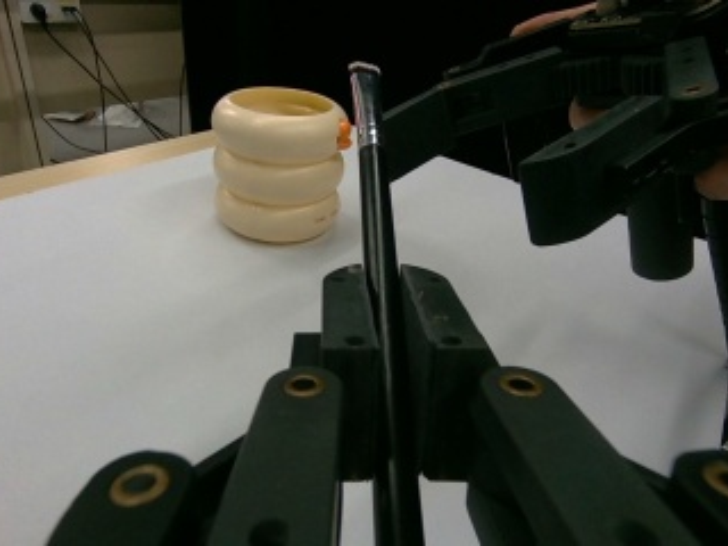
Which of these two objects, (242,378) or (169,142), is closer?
(242,378)

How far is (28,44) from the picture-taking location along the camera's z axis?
1.321m

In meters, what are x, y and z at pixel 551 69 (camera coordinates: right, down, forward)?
(0.068, -0.074, 0.182)

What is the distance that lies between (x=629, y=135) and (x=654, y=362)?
0.858 feet

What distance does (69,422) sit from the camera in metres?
0.218

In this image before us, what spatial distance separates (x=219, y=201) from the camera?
36.9 cm

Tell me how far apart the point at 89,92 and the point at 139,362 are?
1.572 metres

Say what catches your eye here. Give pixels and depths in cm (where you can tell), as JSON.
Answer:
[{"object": "holder", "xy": [280, 164], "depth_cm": 33.6}, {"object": "brush", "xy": [367, 171]}]

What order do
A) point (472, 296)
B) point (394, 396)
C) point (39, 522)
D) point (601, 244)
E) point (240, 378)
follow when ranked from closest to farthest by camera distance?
point (394, 396) → point (39, 522) → point (240, 378) → point (472, 296) → point (601, 244)

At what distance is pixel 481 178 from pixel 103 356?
42.8 centimetres

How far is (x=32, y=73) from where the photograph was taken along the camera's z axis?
136.9 cm

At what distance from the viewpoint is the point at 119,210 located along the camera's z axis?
1.275ft

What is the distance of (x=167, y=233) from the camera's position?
0.369 meters

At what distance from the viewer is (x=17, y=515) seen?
0.181 meters

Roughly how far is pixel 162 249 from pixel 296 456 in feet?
1.082

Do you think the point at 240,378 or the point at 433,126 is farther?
the point at 240,378

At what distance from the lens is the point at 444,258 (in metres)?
0.394

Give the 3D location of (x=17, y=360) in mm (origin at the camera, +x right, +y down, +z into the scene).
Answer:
(-179, 45, 243)
